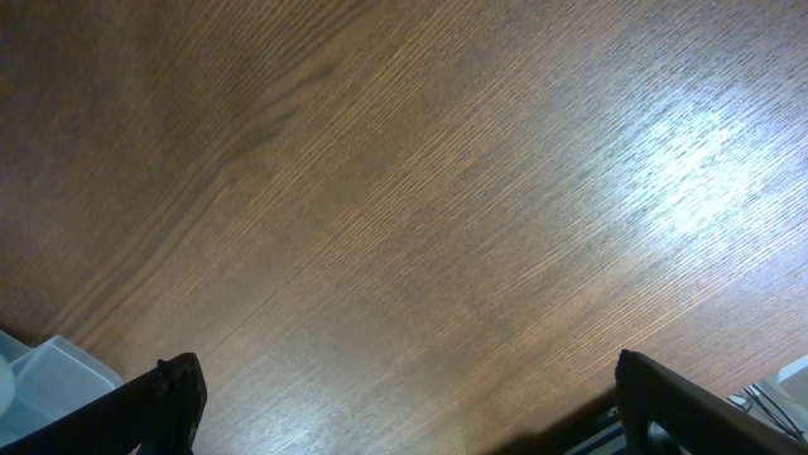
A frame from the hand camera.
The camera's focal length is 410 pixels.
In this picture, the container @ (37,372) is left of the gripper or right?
Left.

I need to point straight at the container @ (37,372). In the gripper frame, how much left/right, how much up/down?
27.5 cm to the left; 15.7 cm down.

